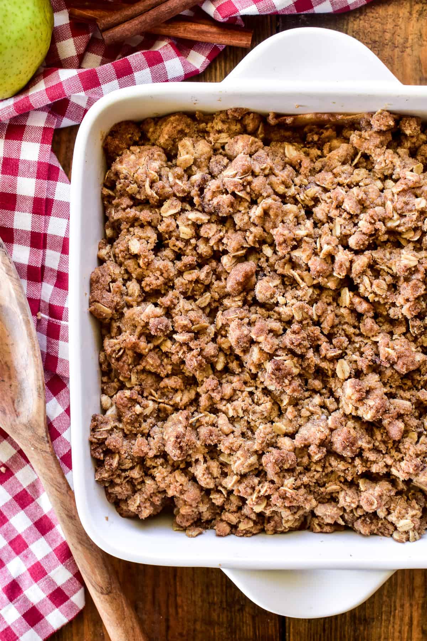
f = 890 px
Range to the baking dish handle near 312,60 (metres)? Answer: 0.424 m.
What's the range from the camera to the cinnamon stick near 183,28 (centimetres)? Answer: 45.7 cm.
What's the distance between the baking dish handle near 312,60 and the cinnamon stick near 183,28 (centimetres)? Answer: 7.6 cm.
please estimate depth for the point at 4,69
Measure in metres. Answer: 0.436 m.
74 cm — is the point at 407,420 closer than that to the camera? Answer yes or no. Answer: Yes.
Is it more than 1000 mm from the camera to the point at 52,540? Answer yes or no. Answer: No.
